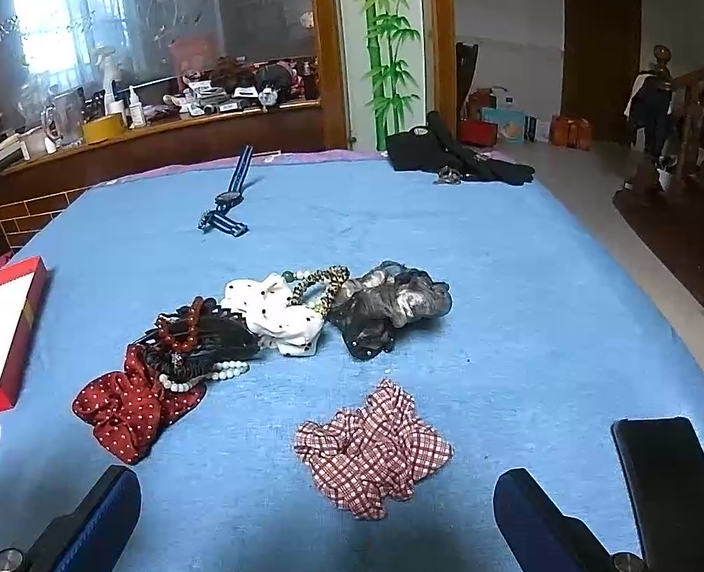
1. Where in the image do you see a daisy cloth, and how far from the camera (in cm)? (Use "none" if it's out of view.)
none
2. Along the camera's viewing axis, how much farther is the spot at pixel column 356, row 244 than the red-checked fabric scrunchie located at column 374, row 448? No need to be exact. (Use "none" if it's out of view.)
27 cm
3. Guess how far the spot at pixel column 126, row 187 is from the lens. No need to be exact.
76 cm
